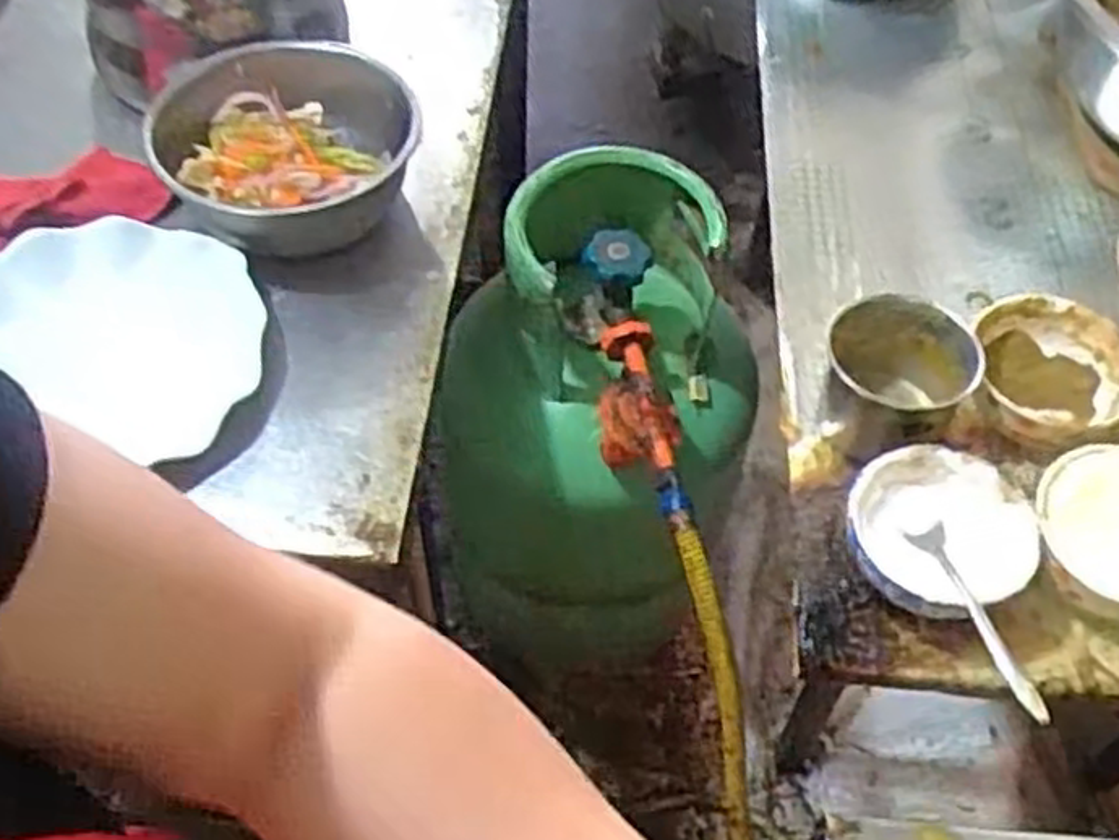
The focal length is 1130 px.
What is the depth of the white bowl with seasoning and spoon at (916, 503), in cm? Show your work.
Edges: (846, 528), (1038, 528)
Real size parallel to the image plane ≈ 11.9 cm
Size in the image = 1038 - 846 = 192 px
Depth = focal length · real size / size in the image = 1130 · 11.9 / 192 = 70.0 cm
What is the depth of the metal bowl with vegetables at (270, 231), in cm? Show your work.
Edges: (141, 137), (421, 137)
Real size parallel to the image plane ≈ 21.4 cm
Size in the image = 421 - 141 = 280 px
Depth = focal length · real size / size in the image = 1130 · 21.4 / 280 = 86.4 cm
